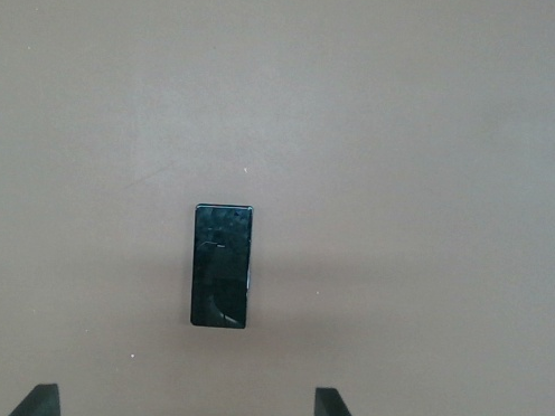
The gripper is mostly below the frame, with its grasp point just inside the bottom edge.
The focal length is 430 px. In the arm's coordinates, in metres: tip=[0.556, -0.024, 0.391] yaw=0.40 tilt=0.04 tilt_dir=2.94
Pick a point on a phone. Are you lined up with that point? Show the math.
Phone: pixel (223, 265)
Going straight down, the gripper lands at: (219, 259)
Offset right in the image ≈ 0.005 m
Offset up in the image ≈ -0.007 m
Image right, in the arm's axes = (cos(yaw), sin(yaw)) = (cos(0.40), sin(0.40)) = (0.921, 0.389)
Image up, in the arm's axes = (-sin(yaw), cos(yaw)) = (-0.389, 0.921)
Move = offset right × image right + offset up × image up = 0.005 × (0.921, 0.389) + (-0.007) × (-0.389, 0.921) = (0.007, -0.005) m
Target = tip + move = (0.556, -0.024) + (0.007, -0.005) = (0.563, -0.029) m
Length of the move = √(0.007² + (-0.005)²) = 0.009 m
Lined up (within 0.02 m)? 0.009 < 0.02, so yes
